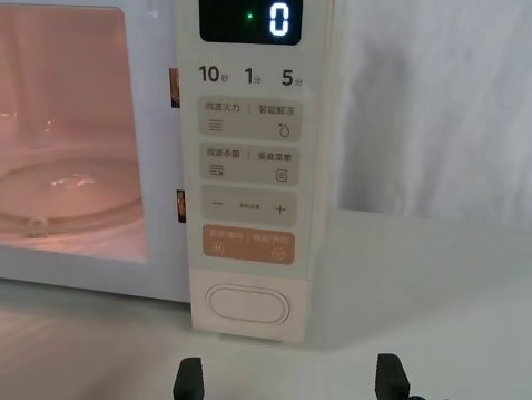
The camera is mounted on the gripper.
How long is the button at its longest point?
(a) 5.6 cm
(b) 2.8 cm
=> a
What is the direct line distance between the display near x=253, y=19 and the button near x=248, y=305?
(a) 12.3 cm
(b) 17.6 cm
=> b
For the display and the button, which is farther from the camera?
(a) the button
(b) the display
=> a
